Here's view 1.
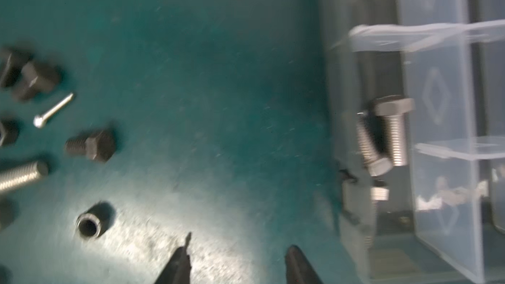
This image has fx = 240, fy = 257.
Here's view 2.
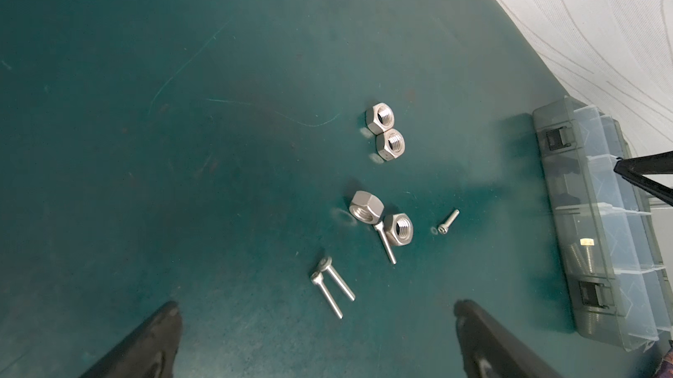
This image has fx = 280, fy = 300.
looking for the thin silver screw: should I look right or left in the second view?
right
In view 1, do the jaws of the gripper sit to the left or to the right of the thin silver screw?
right
